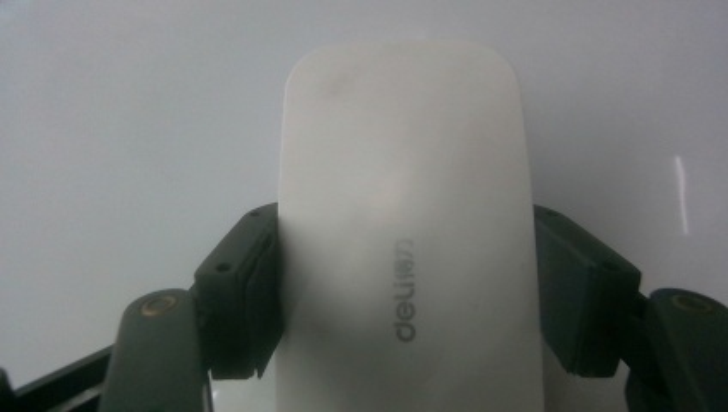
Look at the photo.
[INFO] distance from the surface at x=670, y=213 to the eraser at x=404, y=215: 14.3cm
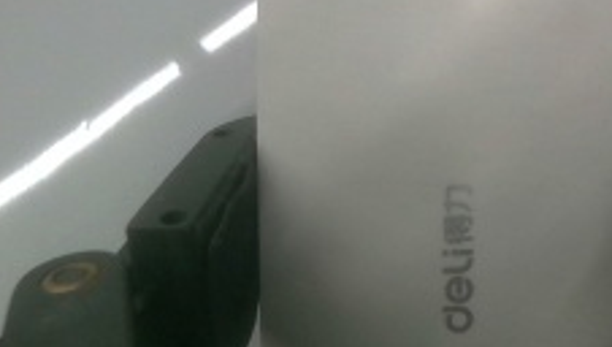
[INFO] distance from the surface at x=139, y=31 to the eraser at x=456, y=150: 10.6cm
